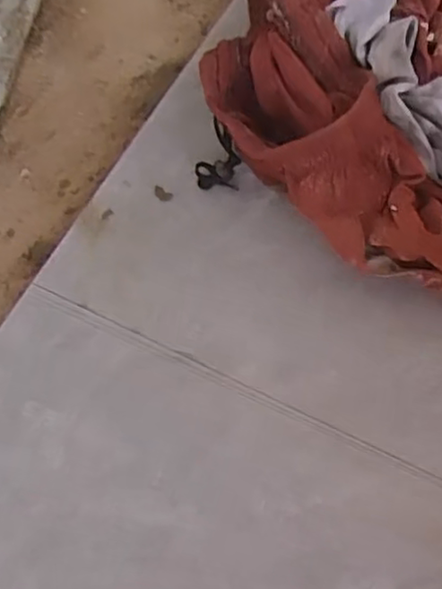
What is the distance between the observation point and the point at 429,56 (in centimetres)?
54.6

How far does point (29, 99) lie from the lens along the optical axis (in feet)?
2.521

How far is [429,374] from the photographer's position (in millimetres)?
515

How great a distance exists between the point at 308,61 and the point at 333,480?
339 millimetres

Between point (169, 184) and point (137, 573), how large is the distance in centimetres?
34.2

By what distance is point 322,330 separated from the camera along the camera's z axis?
0.550 m

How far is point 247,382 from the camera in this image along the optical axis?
53.7 cm

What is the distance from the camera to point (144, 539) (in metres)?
0.489

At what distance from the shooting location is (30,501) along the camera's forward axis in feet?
1.703

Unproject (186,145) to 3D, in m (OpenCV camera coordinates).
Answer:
(-0.028, -0.133, 0.639)

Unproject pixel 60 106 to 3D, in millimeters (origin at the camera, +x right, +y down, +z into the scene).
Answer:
(-165, -194, 762)

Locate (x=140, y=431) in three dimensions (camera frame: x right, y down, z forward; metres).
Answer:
(-0.063, 0.112, 0.532)

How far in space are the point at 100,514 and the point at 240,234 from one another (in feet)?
0.868

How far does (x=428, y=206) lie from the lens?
523 mm

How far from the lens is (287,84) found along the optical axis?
57.2cm
